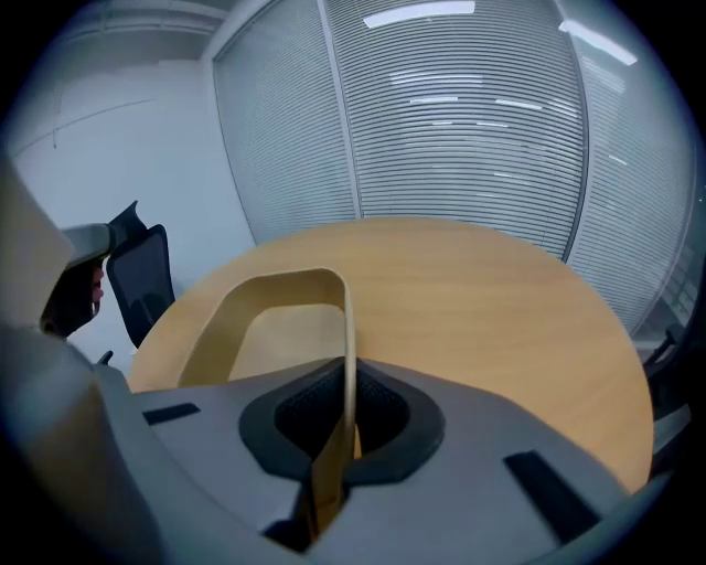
Give me the range from the camera to point 475,290. In centimetres, please.
Answer:
22.9 cm.
is the camera less than 20 cm away from point 441,366
Answer:
Yes.
Can you tell me which is farther away, point 478,160 or point 462,288?
Answer:
Point 478,160.
How far would I have to move to get from point 478,160 to point 442,257 in a straight line (centimetres)?
Answer:
54.7 cm.
Camera-to-point 442,257 range (centimetres)?
Answer:
32.7 cm.
